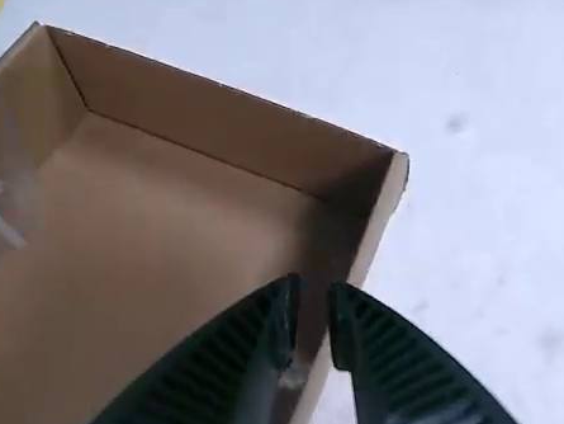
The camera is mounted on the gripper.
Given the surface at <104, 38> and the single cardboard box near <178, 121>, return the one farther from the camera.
The surface at <104, 38>.
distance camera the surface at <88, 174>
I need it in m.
0.282 m.
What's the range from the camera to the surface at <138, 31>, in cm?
Somewhere near 34.4 cm.
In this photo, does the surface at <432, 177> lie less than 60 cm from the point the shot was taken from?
yes
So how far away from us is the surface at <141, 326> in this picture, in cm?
I'd say 24.7 cm.
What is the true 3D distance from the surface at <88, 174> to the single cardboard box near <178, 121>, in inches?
Straight line: 2.0 in.
